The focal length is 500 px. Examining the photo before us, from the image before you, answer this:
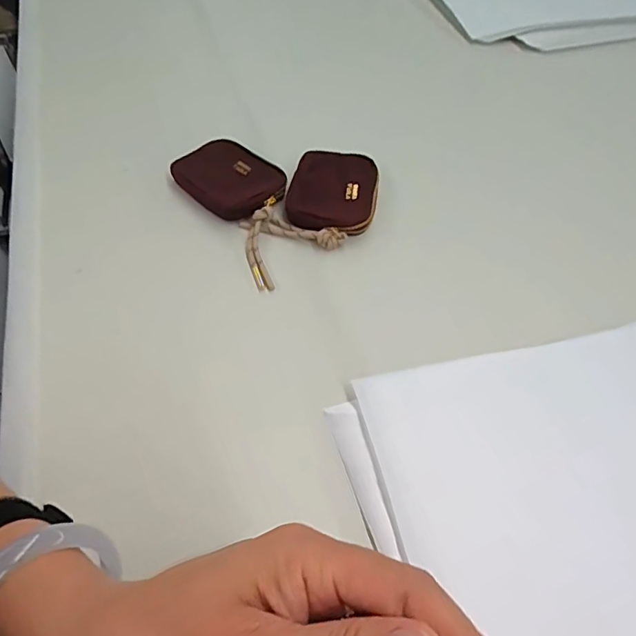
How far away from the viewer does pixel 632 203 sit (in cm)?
72.2

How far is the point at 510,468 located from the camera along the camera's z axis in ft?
1.295

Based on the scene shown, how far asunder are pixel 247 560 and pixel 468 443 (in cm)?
26.5

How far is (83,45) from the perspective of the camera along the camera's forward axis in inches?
36.01

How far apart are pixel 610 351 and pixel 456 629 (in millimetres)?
325

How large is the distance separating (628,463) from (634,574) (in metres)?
0.078

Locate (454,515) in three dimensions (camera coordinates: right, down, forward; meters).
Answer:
(0.104, 0.151, 0.383)

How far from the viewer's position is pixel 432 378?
1.282ft

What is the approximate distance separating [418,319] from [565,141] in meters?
0.430

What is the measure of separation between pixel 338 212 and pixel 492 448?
254 millimetres

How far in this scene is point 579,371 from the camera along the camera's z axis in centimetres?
40.3

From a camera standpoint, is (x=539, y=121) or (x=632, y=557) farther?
(x=539, y=121)

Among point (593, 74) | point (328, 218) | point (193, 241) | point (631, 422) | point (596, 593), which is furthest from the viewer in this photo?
point (593, 74)

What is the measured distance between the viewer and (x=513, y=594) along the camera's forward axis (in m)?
0.363

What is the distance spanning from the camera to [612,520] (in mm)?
378

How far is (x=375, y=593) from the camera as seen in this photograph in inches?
6.39

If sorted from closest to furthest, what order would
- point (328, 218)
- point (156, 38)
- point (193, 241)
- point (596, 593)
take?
point (596, 593) → point (328, 218) → point (193, 241) → point (156, 38)

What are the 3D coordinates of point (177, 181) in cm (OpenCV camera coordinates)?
(-14.5, -14.1, 51.9)

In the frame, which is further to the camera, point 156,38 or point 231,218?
point 156,38

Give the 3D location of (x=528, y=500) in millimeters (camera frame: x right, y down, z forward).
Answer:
(163, 142, 389)

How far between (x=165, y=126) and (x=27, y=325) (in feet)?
2.587

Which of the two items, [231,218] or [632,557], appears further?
[231,218]

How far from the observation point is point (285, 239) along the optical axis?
47.9cm
